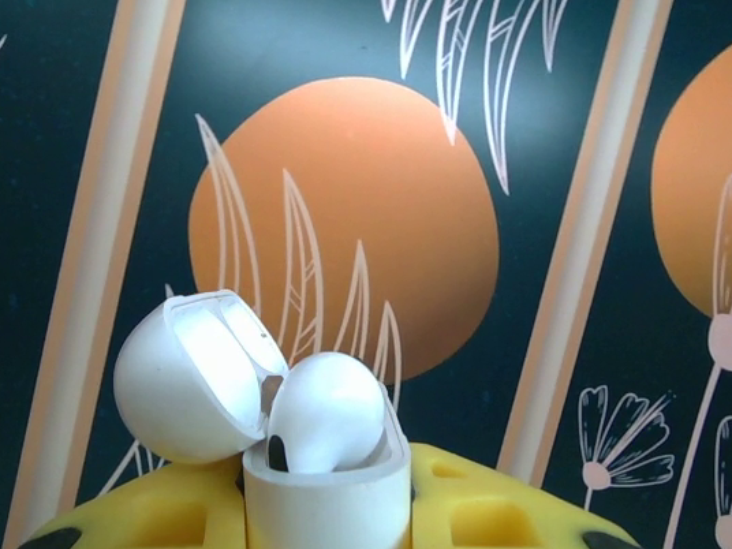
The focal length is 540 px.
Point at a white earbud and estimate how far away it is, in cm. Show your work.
Location: (324, 428)
Edge pixels: (271, 413), (384, 413)
Size in the image = 384 - 271 = 113 px
Actual size: about 1.4 cm
Depth = focal length * actual size / size in the image = 540 * 1.4 / 113 = 6.7 cm
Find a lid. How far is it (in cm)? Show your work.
Location: (194, 366)
Edge pixels: (150, 313), (247, 447)
Size in the image = sqrt((247 - 150)^2 + (447 - 313)^2) = 165 px
Actual size: about 2.1 cm
Depth = focal length * actual size / size in the image = 540 * 2.1 / 165 = 6.9 cm
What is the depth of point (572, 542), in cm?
5.9
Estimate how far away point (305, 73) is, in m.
0.377
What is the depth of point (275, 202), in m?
0.382
